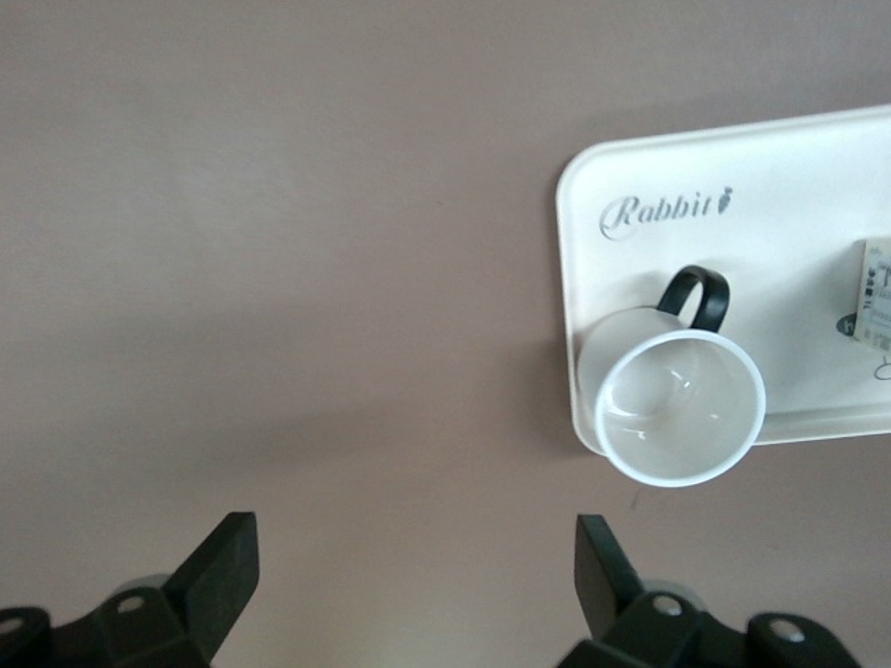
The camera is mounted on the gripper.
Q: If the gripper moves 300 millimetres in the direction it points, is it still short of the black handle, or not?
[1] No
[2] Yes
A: [1] No
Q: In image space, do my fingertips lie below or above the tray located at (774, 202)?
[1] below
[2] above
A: [1] below
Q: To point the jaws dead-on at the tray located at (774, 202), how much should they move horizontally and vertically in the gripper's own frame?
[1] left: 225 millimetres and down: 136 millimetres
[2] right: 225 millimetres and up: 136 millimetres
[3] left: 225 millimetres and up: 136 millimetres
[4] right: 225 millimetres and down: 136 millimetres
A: [2] right: 225 millimetres and up: 136 millimetres
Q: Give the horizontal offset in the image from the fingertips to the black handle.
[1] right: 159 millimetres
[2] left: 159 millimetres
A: [1] right: 159 millimetres
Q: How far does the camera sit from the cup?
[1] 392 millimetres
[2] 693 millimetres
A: [1] 392 millimetres
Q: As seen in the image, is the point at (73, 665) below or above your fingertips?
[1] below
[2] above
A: [1] below
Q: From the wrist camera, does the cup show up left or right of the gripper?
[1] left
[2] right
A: [2] right
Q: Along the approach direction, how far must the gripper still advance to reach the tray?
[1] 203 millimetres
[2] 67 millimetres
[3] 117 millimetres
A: [1] 203 millimetres
